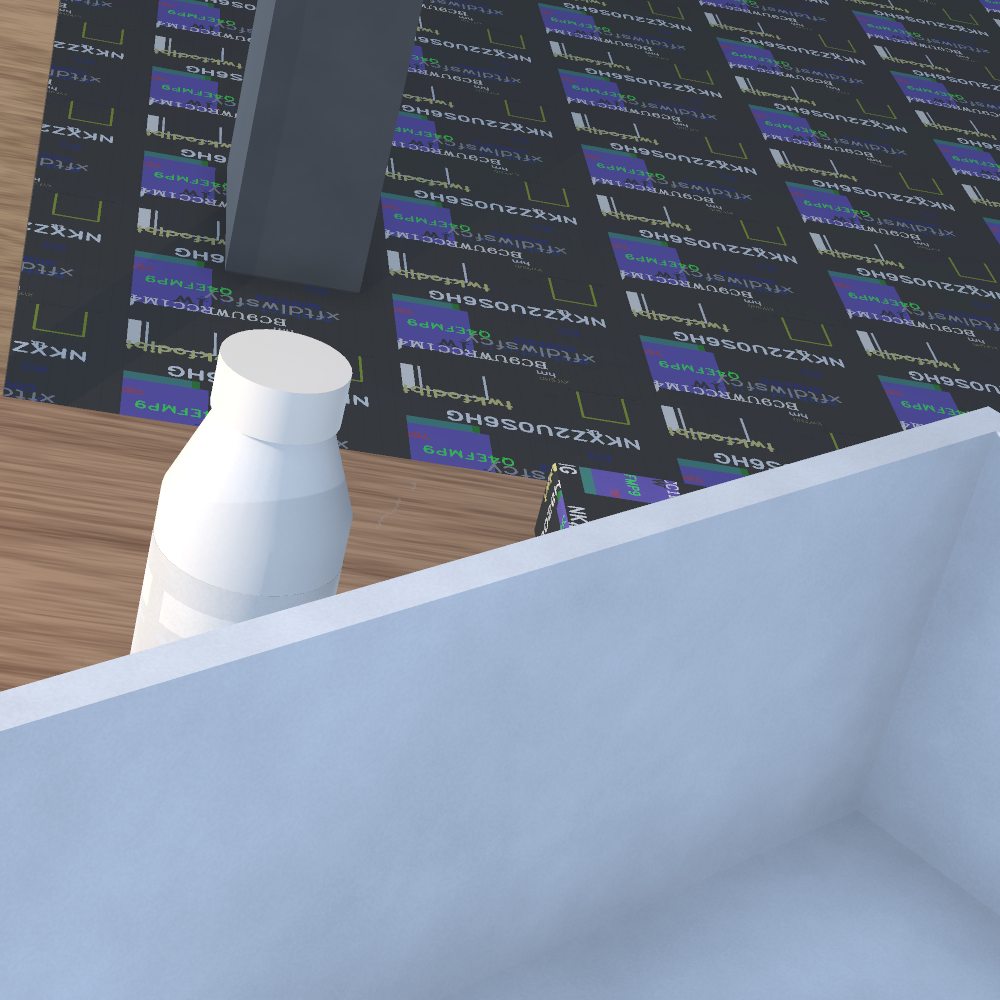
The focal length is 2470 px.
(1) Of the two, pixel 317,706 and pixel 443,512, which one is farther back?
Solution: Pixel 443,512.
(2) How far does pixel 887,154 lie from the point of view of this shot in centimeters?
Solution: 320.3 centimeters.
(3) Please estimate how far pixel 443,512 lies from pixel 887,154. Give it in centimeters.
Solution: 254.0 centimeters.
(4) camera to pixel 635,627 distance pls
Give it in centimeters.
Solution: 53.4 centimeters.
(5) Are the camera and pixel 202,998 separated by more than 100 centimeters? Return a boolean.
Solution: False
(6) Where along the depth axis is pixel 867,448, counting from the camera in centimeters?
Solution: 57.9 centimeters.
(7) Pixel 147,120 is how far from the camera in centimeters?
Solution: 273.8 centimeters.
